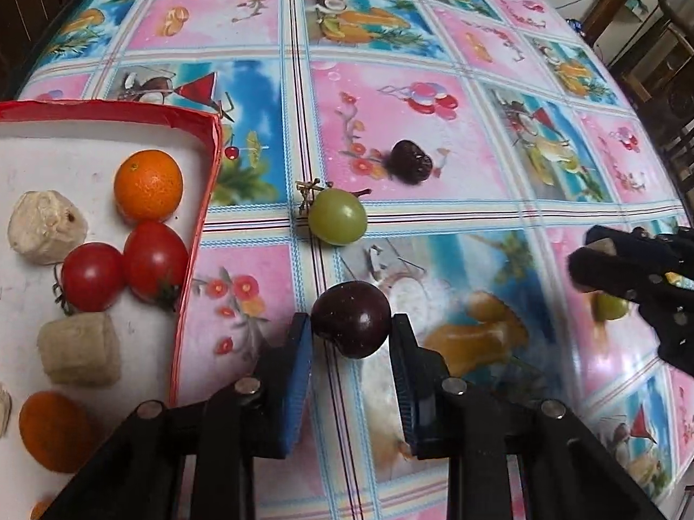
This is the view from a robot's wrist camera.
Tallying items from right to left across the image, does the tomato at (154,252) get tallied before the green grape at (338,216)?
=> no
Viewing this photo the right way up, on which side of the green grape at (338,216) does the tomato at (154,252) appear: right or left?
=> left
